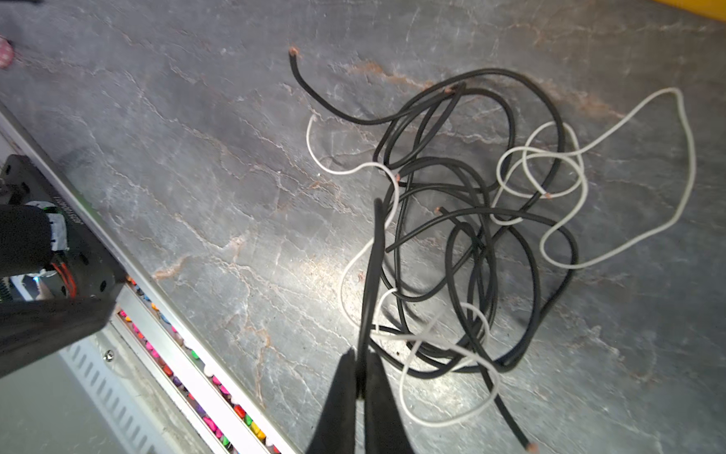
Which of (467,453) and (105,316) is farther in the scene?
(467,453)

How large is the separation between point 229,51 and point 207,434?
12.03 inches

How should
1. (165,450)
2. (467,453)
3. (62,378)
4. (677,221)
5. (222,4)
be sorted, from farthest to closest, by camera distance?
(62,378)
(165,450)
(222,4)
(467,453)
(677,221)

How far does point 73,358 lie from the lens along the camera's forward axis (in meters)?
0.281

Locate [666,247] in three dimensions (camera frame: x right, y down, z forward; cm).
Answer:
(16.6, 1.0, 15.6)

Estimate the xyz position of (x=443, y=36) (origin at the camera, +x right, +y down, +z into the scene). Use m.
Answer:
(0.054, -0.120, 0.180)

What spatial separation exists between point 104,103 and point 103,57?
0.043 metres

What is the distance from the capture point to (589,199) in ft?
0.538

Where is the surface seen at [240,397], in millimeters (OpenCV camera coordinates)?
(-101, 131, 235)

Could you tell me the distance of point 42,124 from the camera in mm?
289

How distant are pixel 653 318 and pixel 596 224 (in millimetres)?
55

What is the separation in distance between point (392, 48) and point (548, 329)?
0.649 ft

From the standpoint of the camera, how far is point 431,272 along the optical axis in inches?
7.43

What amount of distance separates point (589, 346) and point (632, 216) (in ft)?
0.241

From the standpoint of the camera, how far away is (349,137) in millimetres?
200

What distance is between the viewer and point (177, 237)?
24.4 cm

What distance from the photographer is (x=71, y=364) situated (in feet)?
0.924

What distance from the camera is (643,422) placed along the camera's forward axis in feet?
0.535

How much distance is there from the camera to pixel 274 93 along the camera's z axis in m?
0.214

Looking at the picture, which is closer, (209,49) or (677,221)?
(677,221)

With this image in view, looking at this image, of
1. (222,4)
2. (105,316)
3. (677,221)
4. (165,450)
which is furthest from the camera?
(165,450)

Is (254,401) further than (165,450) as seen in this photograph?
No

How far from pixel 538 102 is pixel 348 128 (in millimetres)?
122
